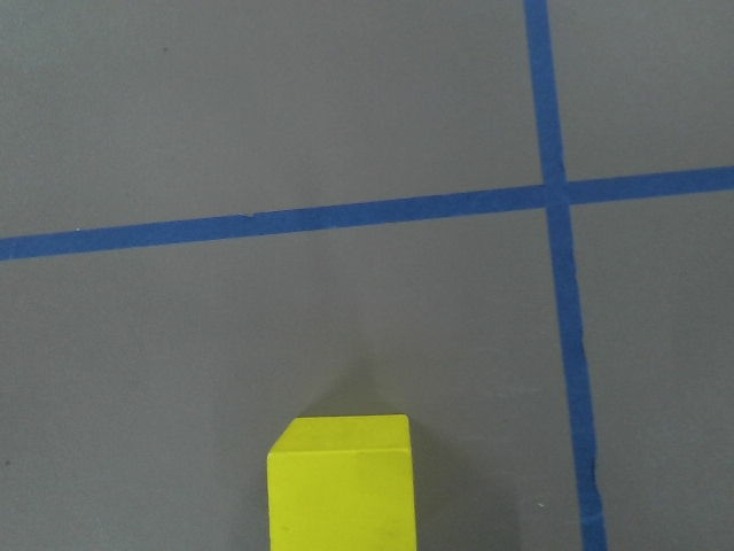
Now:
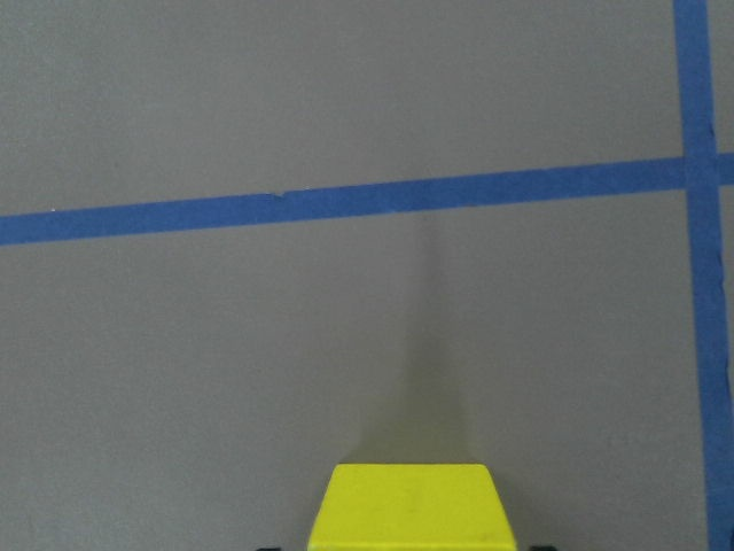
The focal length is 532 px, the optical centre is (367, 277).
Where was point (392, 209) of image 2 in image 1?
[334, 225]
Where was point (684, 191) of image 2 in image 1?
[544, 209]
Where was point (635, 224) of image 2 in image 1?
[511, 233]
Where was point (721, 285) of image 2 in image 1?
[574, 276]
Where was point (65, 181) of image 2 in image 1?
[88, 208]
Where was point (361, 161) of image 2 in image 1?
[310, 190]
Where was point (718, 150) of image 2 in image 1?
[567, 179]
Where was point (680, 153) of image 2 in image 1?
[540, 181]
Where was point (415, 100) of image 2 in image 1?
[349, 145]
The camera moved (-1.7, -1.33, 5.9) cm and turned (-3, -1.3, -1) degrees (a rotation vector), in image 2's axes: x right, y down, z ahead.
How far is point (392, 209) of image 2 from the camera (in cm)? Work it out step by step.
In image 1: (334, 225)
Lens distortion: small
Corrected for the turn = (334, 225) rotated by (3, 1.3, 1) degrees = (347, 196)
Disparity in x = 347 - 392 = -45 px
Pixels from centre = 347 - 367 = -20 px
Depth = (focal length × move right - pixels from centre × move ahead) / disparity = (532 × (-1.7) - (-20) × 5.9) / (-45) = (-904.4 - (-118)) / (-45) = -786.4 / (-45) = 17.5 cm
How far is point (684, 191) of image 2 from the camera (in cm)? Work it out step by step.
In image 1: (544, 209)
Lens distortion: small
Corrected for the turn = (544, 209) rotated by (3, 1.3, 1) degrees = (560, 183)
Disparity in x = 560 - 684 = -124 px
Pixels from centre = 560 - 367 = 193 px
Depth = (focal length × move right - pixels from centre × move ahead) / disparity = (532 × (-1.7) - 193 × 5.9) / (-124) = (-904.4 - 1138.7) / (-124) = -2043.1 / (-124) = 16.5 cm
